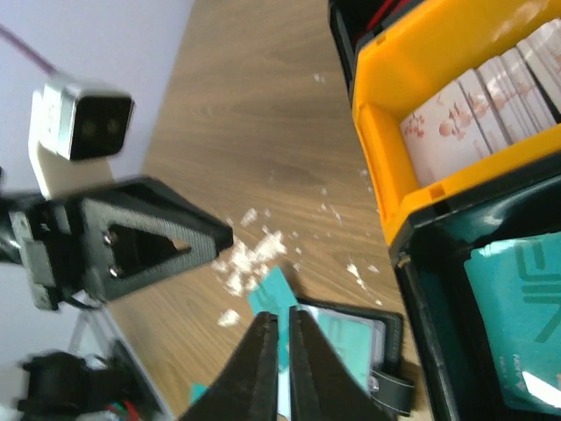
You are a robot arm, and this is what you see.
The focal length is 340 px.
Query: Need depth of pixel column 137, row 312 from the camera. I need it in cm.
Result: ~57.8 centimeters.
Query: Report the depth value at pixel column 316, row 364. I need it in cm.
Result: ~6.4 centimeters.
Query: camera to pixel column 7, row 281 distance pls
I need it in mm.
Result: ~660 millimeters.
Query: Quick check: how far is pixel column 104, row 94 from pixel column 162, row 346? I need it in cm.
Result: ~39.9 centimeters.
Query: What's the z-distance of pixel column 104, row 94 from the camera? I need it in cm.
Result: ~19.6 centimeters.
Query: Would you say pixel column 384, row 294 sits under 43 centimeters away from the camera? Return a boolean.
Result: True
